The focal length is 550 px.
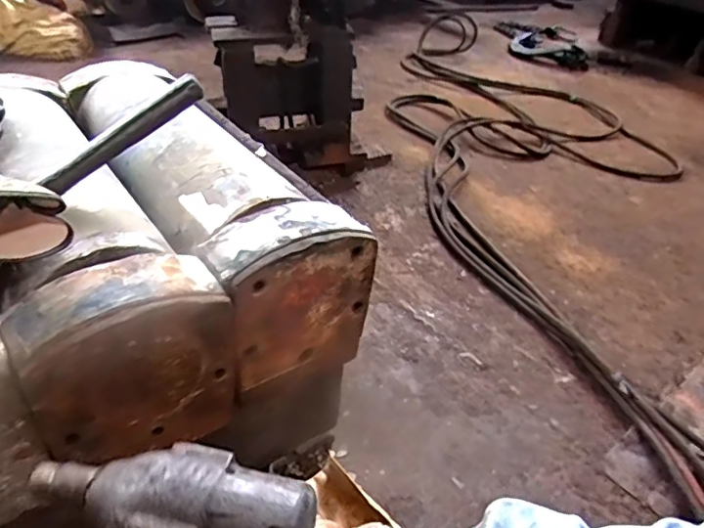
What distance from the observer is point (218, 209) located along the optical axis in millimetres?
535

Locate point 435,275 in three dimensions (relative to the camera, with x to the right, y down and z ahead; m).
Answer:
(0.205, 0.028, 1.352)

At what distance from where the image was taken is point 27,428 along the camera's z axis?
41.2cm

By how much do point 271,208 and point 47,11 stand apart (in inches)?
92.91

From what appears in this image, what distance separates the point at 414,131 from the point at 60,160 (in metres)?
1.663

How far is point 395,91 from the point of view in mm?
2482

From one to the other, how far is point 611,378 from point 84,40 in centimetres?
241.2

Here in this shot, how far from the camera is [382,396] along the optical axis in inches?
39.94

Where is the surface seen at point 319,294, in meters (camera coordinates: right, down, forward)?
(-0.031, 0.029, 0.526)

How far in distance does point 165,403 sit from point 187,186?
0.225 metres

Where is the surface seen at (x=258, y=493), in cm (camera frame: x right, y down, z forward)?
(-4.9, 12.0, 28.9)

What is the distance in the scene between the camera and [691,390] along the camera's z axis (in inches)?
43.96

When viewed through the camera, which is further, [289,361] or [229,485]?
[289,361]

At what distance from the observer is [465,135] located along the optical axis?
2.064 m

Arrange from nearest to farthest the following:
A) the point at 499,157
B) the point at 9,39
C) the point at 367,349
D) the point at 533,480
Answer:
the point at 533,480, the point at 367,349, the point at 499,157, the point at 9,39

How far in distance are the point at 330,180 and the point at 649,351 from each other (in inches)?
36.59

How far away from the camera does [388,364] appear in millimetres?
1078

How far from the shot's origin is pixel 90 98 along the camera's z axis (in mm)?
761

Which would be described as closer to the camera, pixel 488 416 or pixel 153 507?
pixel 153 507

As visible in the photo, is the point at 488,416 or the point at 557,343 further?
the point at 557,343

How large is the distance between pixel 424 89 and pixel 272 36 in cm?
135.0

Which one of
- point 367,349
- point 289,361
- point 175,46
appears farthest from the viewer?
point 175,46

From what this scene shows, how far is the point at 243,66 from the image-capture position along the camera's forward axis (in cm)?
141.6
